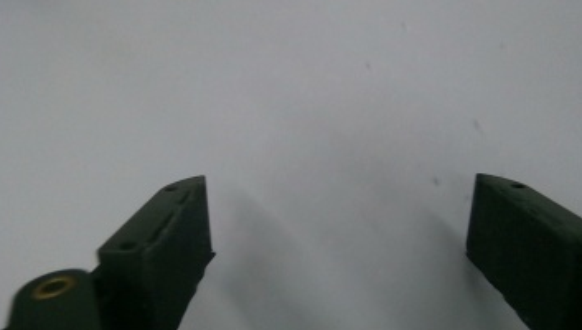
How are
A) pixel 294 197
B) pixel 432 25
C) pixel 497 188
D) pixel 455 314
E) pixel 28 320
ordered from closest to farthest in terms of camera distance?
pixel 28 320, pixel 497 188, pixel 455 314, pixel 294 197, pixel 432 25

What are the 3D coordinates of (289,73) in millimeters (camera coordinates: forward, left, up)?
(162, 0, 41)

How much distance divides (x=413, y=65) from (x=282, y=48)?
2.34 inches

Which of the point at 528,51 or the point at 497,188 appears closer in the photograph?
the point at 497,188

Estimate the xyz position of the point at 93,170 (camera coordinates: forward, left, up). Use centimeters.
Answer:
(16.0, 8.6, -0.3)

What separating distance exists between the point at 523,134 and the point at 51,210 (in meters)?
0.196

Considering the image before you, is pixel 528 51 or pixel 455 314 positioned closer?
pixel 455 314

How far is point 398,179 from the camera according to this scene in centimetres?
13.5

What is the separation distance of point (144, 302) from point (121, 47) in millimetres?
157

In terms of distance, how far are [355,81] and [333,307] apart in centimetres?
9.2

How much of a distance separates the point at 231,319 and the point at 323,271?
0.120 feet

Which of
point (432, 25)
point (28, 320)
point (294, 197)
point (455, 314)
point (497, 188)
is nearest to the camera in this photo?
point (28, 320)

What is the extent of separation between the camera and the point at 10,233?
154 millimetres

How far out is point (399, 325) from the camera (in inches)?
4.58

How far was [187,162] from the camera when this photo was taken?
0.153 meters

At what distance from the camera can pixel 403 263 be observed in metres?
0.123

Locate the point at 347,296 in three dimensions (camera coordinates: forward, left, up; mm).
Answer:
(122, -20, -45)

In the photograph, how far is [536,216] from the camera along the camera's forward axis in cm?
7.2

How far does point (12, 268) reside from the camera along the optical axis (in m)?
0.149

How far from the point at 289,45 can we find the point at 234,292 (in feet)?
0.363

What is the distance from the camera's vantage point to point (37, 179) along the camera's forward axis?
0.163m

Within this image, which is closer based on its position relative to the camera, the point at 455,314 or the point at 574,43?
the point at 455,314

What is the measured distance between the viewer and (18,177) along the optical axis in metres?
0.165
